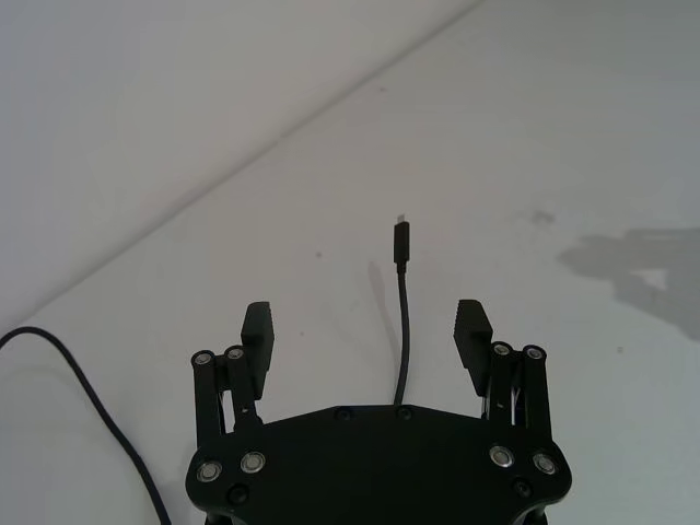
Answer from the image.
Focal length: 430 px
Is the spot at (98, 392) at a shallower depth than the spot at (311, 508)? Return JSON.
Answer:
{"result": false}
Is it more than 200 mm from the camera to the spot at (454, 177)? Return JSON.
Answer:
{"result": true}
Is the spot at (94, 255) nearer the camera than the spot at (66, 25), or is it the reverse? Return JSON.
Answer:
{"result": "spot at (66, 25)"}
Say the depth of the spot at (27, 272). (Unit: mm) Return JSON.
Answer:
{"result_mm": 365}
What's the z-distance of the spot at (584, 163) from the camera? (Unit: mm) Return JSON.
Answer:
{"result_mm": 384}
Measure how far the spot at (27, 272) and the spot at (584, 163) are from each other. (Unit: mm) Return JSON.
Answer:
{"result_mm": 497}
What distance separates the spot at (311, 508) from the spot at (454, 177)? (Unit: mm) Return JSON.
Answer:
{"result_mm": 359}
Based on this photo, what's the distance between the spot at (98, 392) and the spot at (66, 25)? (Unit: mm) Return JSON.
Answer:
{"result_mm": 267}
